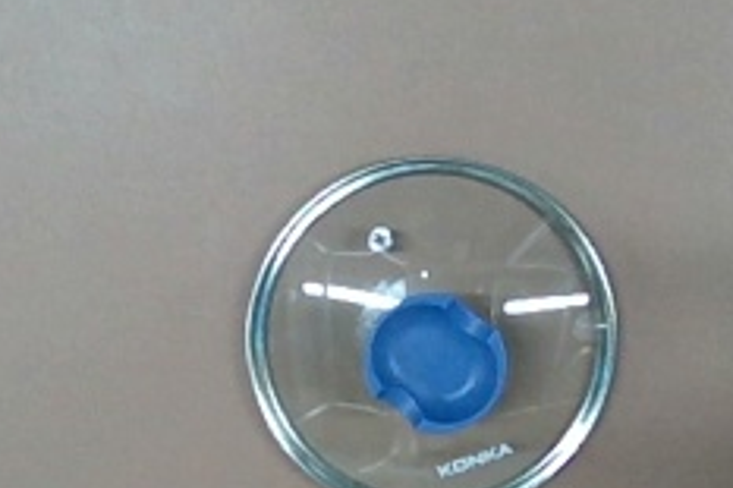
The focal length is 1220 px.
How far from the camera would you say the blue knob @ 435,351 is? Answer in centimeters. 52.7 cm
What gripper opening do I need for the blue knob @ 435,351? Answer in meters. 0.061 m
